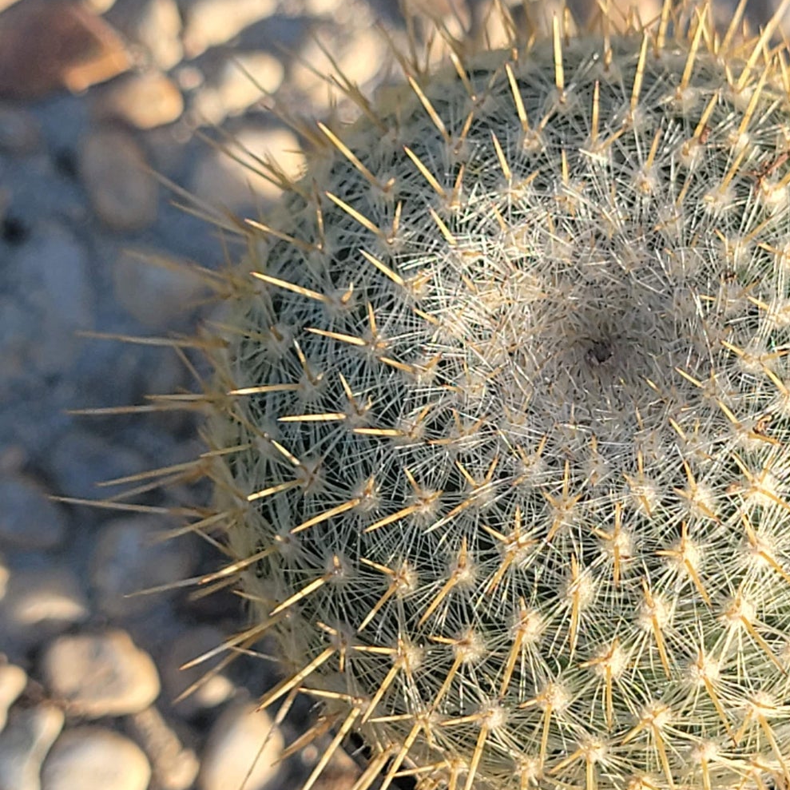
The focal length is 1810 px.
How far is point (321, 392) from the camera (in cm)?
18.9
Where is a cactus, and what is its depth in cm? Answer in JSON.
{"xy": [612, 434], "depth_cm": 18.2}
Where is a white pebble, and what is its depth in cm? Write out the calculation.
Pixel: (101, 674)
Opposite edges: (41, 664), (160, 685)
Size in pixels = sqrt((160 - 41)**2 + (685 - 664)**2) = 121 px
Real size ~ 1.6 cm
Distance from the camera = focal length * real size / size in pixels = 1810 * 1.6 / 121 = 23.9 cm
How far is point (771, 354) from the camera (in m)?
0.183
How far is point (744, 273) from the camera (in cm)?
18.5
